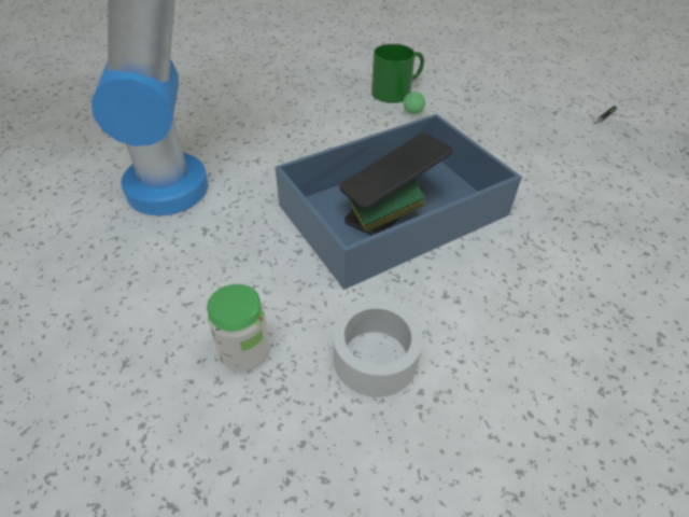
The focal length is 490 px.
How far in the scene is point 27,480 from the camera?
1.603 ft

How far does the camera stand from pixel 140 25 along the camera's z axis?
0.58 m

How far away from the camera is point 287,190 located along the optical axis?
28.02 inches

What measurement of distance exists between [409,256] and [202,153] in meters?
0.43

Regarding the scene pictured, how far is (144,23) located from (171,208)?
263mm

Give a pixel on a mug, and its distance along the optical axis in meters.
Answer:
[394, 73], 0.954 meters

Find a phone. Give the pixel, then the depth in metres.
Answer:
(395, 170), 0.707 metres

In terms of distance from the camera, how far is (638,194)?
0.81m

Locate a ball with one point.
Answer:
(415,102)

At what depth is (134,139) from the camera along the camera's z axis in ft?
2.19

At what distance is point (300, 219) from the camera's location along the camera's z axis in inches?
27.94

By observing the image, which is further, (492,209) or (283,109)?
(283,109)

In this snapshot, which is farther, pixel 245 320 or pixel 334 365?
pixel 334 365

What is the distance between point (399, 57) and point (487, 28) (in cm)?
40.1

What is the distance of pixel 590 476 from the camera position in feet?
1.64

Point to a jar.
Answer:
(238,326)

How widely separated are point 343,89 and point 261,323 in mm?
662

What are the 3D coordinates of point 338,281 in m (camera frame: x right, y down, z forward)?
(-0.008, 0.031, 0.669)

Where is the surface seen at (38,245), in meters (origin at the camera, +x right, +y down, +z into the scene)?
(-0.441, -0.019, 0.712)

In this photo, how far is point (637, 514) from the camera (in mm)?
476
